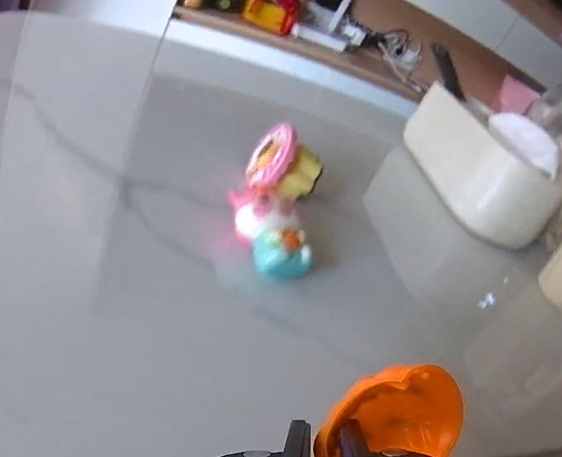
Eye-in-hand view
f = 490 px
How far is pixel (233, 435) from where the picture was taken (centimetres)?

Roughly 20.2 cm from the viewpoint.

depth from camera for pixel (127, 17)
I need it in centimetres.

Close to 141.4 cm.

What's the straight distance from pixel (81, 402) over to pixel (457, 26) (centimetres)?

Around 184.2 cm, point to point.

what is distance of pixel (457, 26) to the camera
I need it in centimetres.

164.6 cm.

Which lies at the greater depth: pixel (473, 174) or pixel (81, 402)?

Farther: pixel (473, 174)

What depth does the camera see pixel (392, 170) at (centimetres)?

About 55.0 cm.

